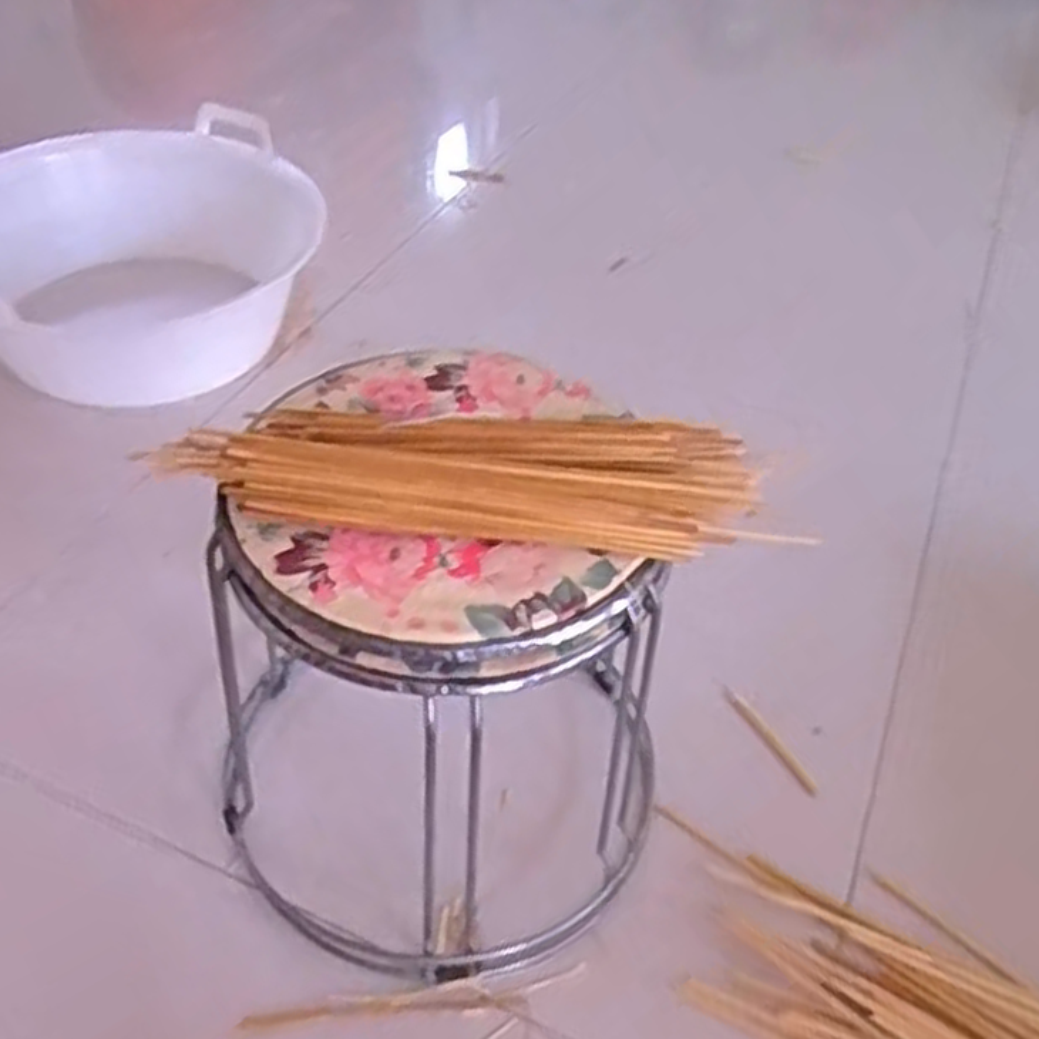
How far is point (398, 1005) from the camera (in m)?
0.76
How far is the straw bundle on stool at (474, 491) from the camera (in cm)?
64.7
